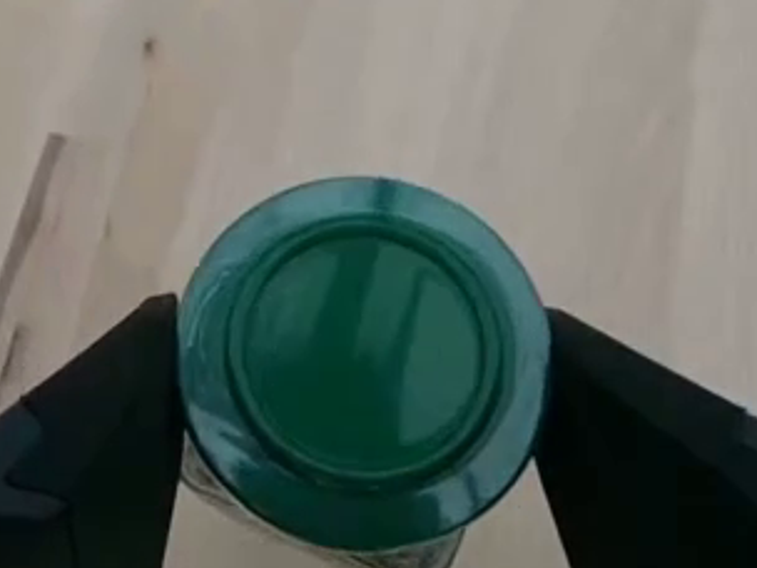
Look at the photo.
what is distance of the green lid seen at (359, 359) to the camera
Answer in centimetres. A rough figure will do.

9 cm

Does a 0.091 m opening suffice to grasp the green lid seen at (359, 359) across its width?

yes

